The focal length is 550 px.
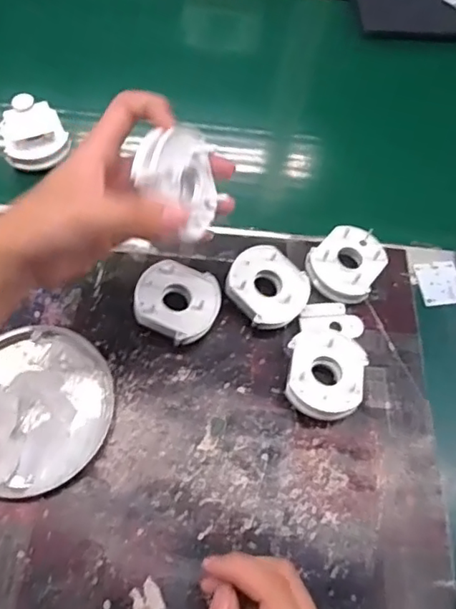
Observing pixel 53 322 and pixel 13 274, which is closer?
pixel 13 274

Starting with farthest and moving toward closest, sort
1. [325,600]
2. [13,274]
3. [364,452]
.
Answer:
[364,452] → [325,600] → [13,274]

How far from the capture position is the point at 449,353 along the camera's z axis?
51.1 cm

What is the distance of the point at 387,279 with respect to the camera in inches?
21.03

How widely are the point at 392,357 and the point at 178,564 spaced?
240mm

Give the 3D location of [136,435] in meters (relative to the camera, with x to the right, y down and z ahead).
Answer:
(-0.073, 0.102, 0.455)

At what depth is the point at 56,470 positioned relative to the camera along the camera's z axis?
0.440 metres

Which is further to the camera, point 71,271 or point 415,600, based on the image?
point 415,600

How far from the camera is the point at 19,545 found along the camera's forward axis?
16.63 inches

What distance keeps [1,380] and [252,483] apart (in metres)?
0.216

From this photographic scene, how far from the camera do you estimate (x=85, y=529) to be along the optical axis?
16.86 inches

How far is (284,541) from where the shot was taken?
17.09 inches

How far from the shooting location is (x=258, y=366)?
49.0cm

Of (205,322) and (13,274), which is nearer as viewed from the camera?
(13,274)

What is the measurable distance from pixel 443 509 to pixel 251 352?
190 millimetres

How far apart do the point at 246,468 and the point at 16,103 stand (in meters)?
0.415

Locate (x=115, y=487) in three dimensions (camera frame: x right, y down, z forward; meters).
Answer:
(-0.086, 0.137, 0.441)

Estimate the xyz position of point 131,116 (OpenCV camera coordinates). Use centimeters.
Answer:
(-6.3, -12.2, 34.4)

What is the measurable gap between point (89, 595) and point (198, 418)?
0.464 ft

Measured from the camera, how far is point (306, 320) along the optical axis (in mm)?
508

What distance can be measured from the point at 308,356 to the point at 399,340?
0.329 ft

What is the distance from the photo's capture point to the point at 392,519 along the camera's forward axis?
1.467 ft

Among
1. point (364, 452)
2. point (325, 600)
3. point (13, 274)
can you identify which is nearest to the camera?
point (13, 274)
